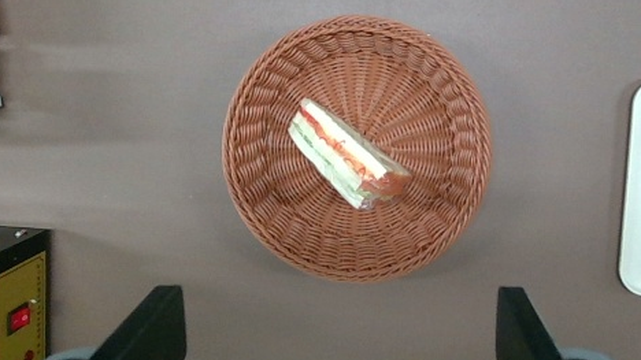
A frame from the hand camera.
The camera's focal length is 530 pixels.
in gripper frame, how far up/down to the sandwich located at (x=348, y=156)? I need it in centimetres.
down by 4.0cm
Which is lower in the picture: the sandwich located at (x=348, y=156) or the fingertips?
the fingertips
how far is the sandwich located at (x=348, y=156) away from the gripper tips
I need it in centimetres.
36.5cm
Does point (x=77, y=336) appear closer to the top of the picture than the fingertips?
no
